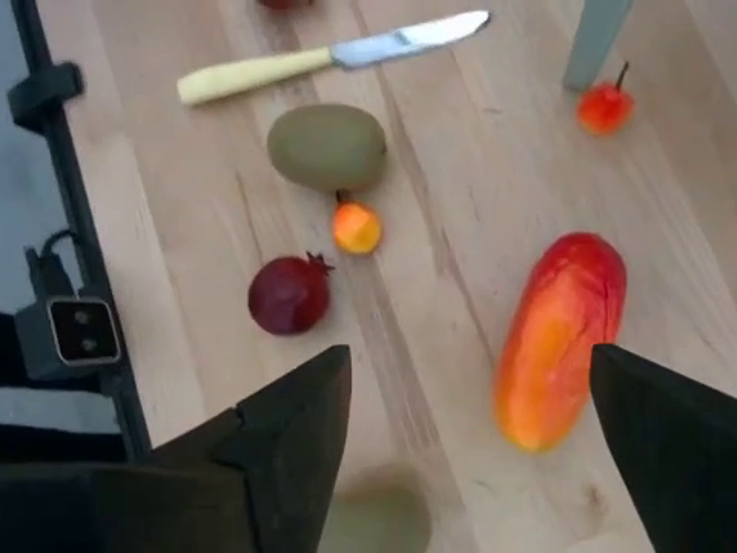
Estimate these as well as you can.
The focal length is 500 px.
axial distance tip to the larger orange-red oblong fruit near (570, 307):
12.5 centimeters
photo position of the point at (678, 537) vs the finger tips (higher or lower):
lower
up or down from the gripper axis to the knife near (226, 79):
up
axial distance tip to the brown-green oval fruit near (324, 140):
19.6 centimeters
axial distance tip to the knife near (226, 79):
26.1 centimeters
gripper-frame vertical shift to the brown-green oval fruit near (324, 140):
3.0 centimeters up
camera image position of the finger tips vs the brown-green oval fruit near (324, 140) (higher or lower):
lower
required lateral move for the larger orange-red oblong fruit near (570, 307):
right
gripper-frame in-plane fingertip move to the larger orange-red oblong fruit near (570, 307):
6.1 centimeters right, 4.3 centimeters down
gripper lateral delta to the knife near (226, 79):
14.2 centimeters left
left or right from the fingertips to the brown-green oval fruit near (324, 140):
left
